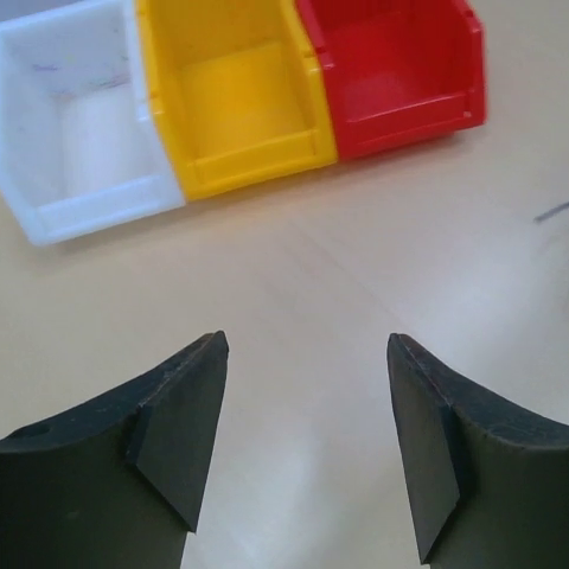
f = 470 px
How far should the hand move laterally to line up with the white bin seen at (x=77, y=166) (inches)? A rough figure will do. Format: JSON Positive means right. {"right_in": -8}
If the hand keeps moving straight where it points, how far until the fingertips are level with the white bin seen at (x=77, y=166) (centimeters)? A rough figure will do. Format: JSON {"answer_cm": 26}
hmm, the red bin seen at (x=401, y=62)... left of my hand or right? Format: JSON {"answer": "right"}
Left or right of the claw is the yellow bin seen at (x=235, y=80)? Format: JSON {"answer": "left"}
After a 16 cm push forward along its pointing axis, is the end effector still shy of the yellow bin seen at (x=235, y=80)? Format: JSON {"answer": true}
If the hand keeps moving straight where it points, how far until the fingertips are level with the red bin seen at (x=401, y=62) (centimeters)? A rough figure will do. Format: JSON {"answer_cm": 34}
